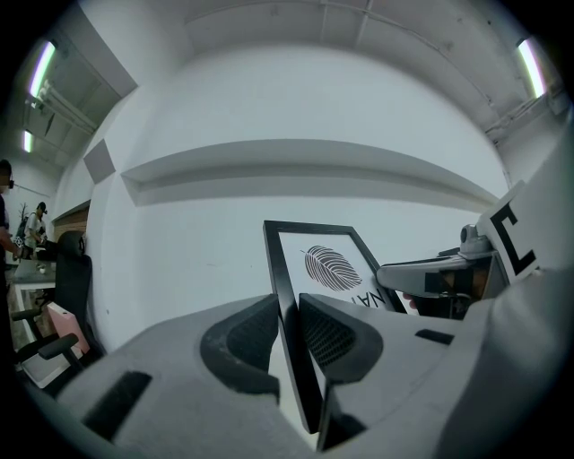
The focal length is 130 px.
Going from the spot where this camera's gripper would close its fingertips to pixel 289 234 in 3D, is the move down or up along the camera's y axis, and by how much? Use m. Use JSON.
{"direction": "up", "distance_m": 0.047}

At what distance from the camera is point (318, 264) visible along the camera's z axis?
144 mm

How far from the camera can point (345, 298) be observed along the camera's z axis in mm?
131

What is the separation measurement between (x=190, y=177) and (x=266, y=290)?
25.04 inches

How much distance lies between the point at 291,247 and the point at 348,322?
95 millimetres

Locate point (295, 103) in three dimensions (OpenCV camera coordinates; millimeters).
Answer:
(36, -520, 442)

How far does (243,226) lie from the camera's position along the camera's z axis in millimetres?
533

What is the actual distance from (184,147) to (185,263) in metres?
0.487

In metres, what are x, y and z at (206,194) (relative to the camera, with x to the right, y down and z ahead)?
(-0.363, -0.157, 0.552)

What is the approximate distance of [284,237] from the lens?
152mm

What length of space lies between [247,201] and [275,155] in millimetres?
220

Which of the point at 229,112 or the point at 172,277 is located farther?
the point at 172,277

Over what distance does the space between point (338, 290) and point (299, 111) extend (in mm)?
605

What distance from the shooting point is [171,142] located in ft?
1.379

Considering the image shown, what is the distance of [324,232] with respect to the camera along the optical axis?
0.573 ft

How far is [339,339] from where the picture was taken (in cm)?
6.1

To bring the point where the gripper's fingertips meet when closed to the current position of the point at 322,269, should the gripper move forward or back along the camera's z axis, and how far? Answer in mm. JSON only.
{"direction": "forward", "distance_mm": 32}

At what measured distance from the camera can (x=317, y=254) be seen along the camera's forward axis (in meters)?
0.151

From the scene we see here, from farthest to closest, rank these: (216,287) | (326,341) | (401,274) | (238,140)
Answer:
(216,287)
(238,140)
(401,274)
(326,341)

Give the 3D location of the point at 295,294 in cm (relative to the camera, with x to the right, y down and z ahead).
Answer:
(0.8, 6.3, 12.1)

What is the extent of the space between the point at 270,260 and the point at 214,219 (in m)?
0.503

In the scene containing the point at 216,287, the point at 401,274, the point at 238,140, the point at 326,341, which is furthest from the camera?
the point at 216,287

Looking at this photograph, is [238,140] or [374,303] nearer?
[374,303]

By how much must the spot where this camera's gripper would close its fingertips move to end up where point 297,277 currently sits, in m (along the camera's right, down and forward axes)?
(0.003, -0.004, 0.021)

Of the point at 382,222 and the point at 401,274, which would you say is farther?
the point at 382,222

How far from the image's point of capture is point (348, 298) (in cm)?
13.2

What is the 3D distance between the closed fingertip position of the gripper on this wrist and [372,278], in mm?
111
